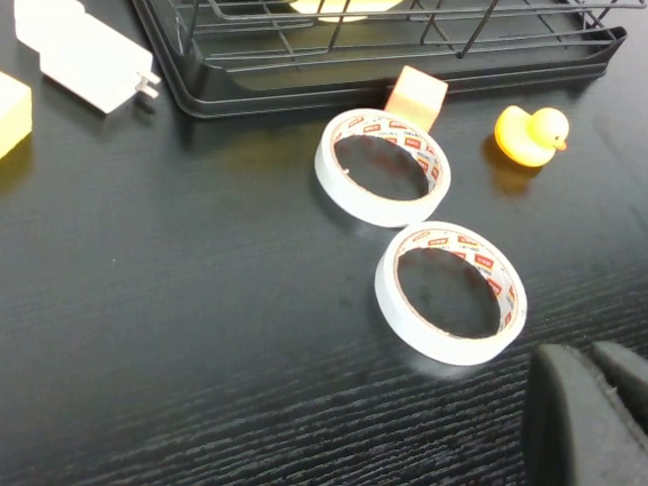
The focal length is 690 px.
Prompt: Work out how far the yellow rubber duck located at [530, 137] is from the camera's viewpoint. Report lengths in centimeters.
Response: Around 53.1 cm.

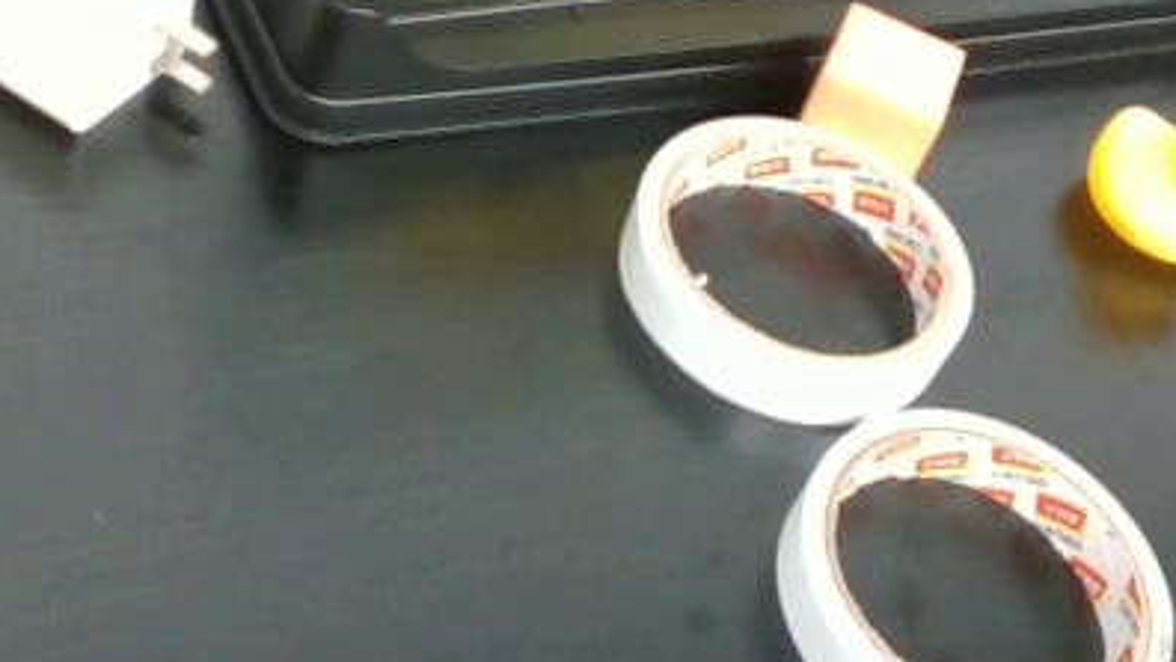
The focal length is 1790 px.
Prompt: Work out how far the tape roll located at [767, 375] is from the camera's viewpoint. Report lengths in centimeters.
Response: Around 45.2 cm.

